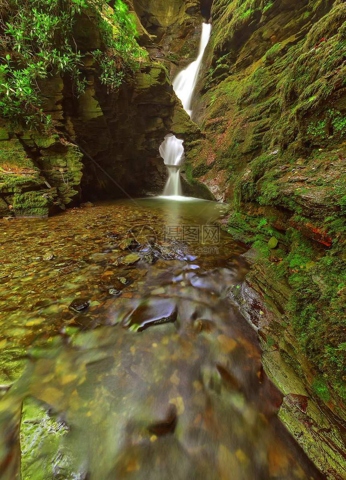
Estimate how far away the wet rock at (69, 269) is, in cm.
281.8
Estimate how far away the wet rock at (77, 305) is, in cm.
218.9
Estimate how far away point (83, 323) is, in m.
1.999
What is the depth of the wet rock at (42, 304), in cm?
214.6
